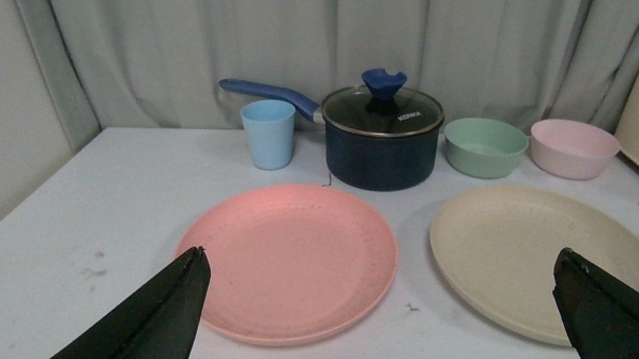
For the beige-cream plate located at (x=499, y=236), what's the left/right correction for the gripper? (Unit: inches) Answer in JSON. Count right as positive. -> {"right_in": 7}
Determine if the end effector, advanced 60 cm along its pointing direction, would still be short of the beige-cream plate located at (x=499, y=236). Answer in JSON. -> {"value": false}
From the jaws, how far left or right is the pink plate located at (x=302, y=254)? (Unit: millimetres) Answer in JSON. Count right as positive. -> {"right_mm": -43}
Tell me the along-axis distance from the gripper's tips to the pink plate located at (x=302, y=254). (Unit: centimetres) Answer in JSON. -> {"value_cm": 28}
